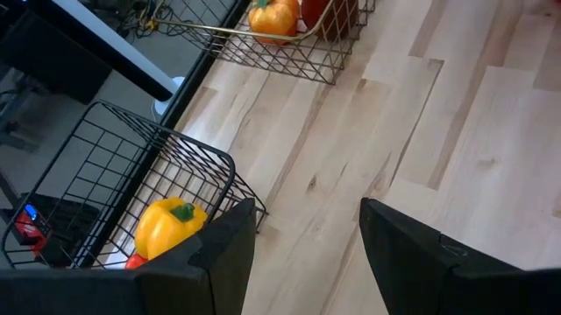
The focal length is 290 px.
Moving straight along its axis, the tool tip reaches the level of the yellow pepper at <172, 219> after 19 cm.
